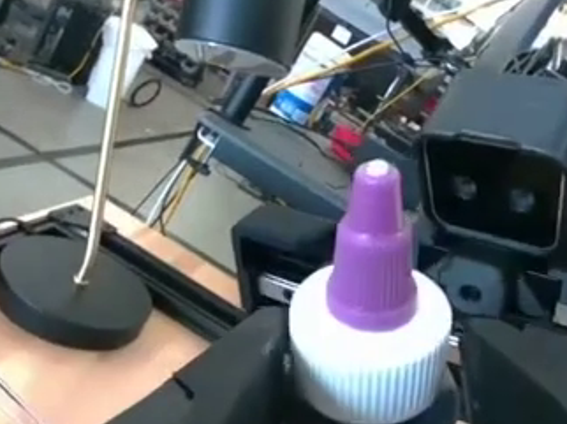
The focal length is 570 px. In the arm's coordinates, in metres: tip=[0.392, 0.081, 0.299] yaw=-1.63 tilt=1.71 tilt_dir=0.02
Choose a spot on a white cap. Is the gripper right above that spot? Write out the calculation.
White cap: at (372, 345)
Spot straight below the gripper: below the image
Gap right in the image ≈ -0.003 m
Gap up in the image ≈ -0.013 m, ignoring height (the point only appears above the landing spot because of the viewpoint)
Image right, in the arm's axes = (cos(yaw), sin(yaw)) = (cos(-1.63), sin(-1.63)) = (-0.059, -0.998)
Image up, in the arm's axes = (-sin(yaw), cos(yaw)) = (0.998, -0.059)
Move = gap right * image right + gap up * image up = -0.003 * (-0.059, -0.998) + (-0.013) * (0.998, -0.059) = (-0.013, 0.004) m
Target = tip + move = (0.392, 0.081) + (-0.013, 0.004) = (0.379, 0.085) m
Length of the move = sqrt((-0.013)^2 + 0.004^2) = 0.014 m
Lined up (within 0.02 m)? 0.014 < 0.02, so yes
